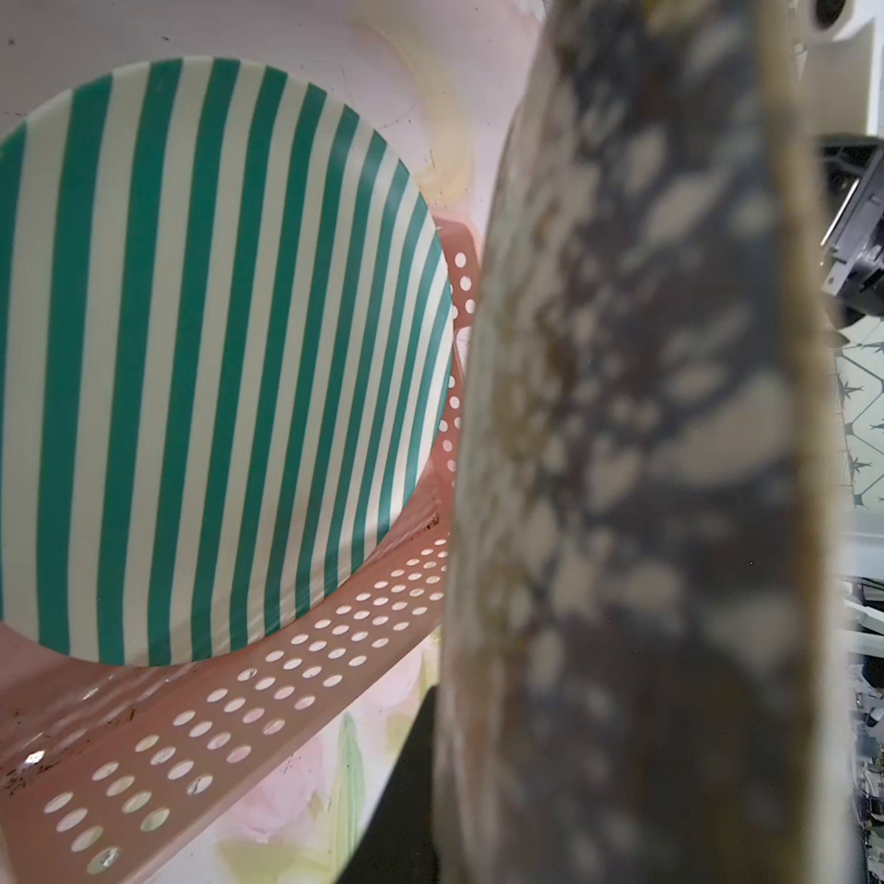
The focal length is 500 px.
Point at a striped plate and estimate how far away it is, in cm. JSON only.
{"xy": [175, 329], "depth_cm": 18.8}
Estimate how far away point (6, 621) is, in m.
0.16
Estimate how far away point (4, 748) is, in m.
0.18
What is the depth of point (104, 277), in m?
0.17
